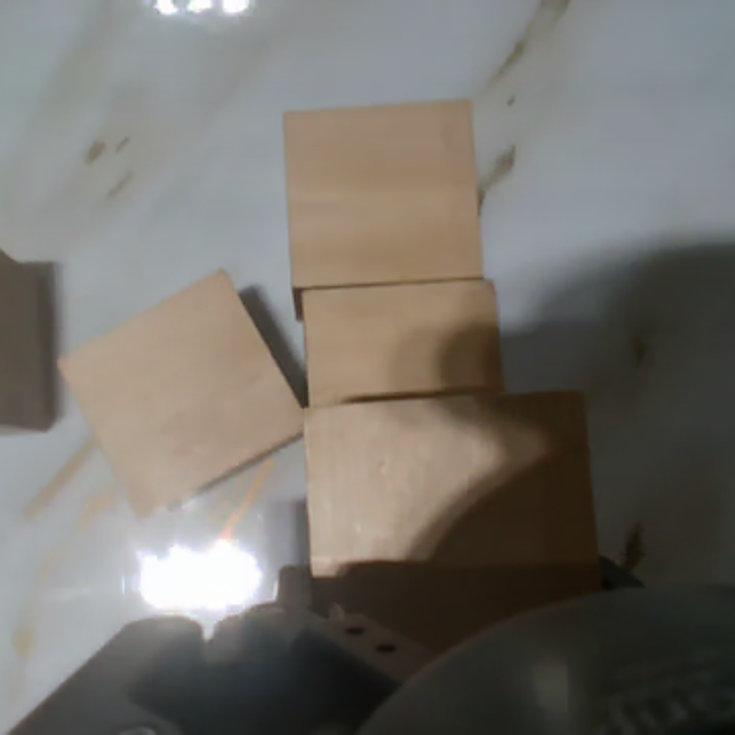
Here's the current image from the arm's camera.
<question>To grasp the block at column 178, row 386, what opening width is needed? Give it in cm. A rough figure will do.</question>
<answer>Edge to edge, the block at column 178, row 386 spans 6 cm.</answer>
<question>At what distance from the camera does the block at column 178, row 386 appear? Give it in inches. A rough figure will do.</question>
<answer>The camera is separated from the block at column 178, row 386 by 11 in.</answer>
